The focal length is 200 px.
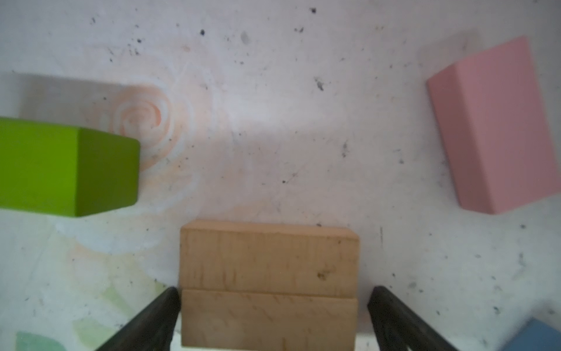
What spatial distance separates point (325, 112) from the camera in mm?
92

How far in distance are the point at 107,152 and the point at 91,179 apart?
1.1 cm

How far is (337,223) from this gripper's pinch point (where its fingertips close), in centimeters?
4.6

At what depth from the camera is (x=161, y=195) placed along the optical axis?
0.095m

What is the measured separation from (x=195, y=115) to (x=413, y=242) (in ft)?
0.389

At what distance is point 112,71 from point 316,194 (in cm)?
11.0

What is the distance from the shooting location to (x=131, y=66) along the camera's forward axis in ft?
0.300

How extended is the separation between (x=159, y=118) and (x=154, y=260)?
0.065 m

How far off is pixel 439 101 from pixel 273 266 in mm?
100

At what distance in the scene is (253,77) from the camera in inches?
3.59

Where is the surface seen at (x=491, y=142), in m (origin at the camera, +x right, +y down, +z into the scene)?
(0.086, -0.016, 0.078)

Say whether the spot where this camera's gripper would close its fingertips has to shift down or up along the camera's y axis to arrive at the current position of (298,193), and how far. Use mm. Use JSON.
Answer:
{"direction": "up", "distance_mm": 47}

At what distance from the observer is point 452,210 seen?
9.4 cm

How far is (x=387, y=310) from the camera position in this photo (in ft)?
0.259

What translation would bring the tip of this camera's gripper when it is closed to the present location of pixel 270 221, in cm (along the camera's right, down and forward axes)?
(-0.1, -3.4, 0.1)

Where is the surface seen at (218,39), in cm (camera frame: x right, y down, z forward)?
(-2.6, -6.3, 9.0)

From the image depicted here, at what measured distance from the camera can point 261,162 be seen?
0.094 metres

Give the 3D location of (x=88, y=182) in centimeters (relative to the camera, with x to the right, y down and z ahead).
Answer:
(-6.5, -0.1, 6.9)

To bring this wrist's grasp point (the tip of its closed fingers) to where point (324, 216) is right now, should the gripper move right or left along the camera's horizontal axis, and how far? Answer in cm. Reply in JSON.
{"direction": "right", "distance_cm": 2.5}

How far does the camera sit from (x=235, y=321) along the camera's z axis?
8.3 cm

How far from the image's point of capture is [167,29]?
9.0cm

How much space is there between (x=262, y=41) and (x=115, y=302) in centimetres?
13.9
